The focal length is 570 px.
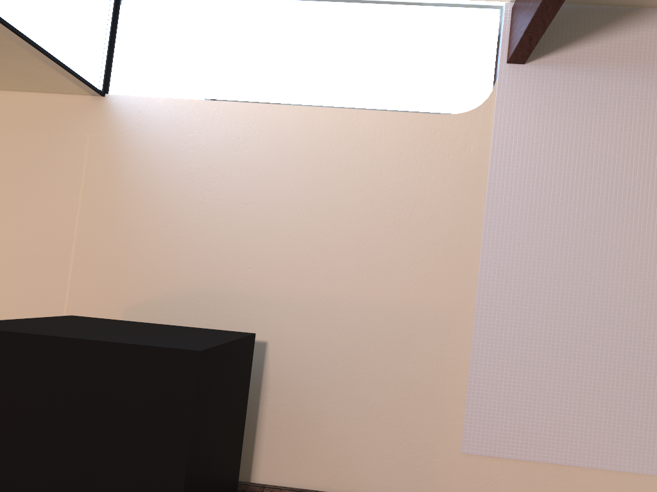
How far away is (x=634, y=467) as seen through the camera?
2.70m

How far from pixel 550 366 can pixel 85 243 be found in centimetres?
243

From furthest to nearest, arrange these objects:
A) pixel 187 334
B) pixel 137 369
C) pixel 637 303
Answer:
pixel 637 303 > pixel 187 334 > pixel 137 369

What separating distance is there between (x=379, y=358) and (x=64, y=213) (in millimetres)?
1810

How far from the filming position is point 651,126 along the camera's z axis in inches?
109

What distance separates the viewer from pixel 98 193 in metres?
2.99

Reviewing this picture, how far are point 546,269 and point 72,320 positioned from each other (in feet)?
7.13

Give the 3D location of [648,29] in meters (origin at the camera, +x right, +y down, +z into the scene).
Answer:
(1.59, -1.19, 2.82)

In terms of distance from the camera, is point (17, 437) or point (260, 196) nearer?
point (17, 437)

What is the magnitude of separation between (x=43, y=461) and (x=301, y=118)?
1.95 m

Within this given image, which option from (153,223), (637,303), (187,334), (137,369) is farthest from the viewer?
(153,223)

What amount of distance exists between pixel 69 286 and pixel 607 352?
8.91ft

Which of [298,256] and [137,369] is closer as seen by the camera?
[137,369]

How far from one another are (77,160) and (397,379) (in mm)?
2024

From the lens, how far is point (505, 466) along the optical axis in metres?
2.76

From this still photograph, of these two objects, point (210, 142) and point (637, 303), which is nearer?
point (637, 303)

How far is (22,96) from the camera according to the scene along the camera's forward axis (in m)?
3.07

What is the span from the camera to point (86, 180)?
9.84 ft

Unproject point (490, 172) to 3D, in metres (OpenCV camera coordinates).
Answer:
(0.80, -0.48, 2.82)

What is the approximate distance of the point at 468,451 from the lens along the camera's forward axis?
9.09 ft

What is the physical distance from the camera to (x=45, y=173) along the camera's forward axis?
3.02 meters

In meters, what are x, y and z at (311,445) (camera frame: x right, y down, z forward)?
(-0.08, 0.89, 2.84)

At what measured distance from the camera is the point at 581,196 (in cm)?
277
